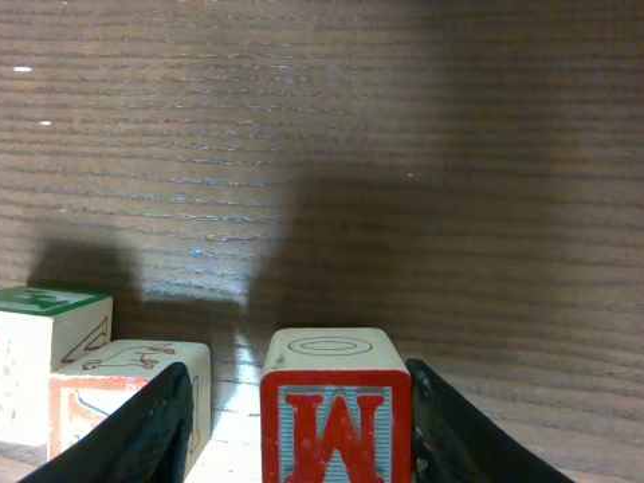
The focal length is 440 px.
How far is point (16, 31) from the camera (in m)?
0.13
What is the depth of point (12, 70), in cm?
12.9
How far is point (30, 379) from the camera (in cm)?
9.9
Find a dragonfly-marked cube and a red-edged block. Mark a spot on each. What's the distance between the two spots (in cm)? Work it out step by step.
Dragonfly-marked cube: pixel (14, 333), depth ≈ 9.9 cm
Red-edged block: pixel (336, 387), depth ≈ 8.1 cm
Gap across the image ≈ 7.2 cm
Depth gap = 9.9 − 8.1 = 1.8 cm
Straight-line distance = √(gap across the image² + depth gap²) = √(7.2² + 1.8²) = 7.4 cm
